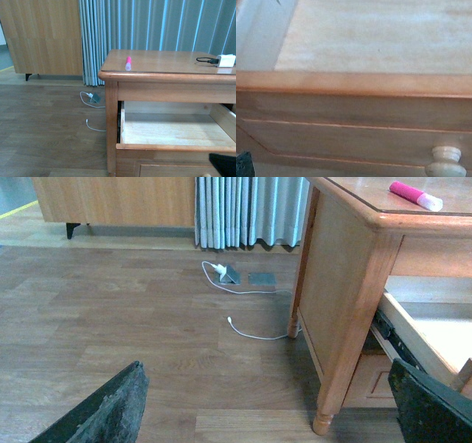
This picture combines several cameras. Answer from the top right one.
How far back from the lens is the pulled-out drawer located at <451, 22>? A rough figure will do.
Roughly 0.32 meters.
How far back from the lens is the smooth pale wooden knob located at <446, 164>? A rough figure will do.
Roughly 0.22 meters.
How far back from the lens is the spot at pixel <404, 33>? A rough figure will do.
Roughly 0.33 meters.
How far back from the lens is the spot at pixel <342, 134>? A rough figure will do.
Roughly 0.24 meters.
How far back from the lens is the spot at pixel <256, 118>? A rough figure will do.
Roughly 0.25 meters.
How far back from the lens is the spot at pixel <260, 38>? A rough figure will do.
Roughly 0.32 meters.
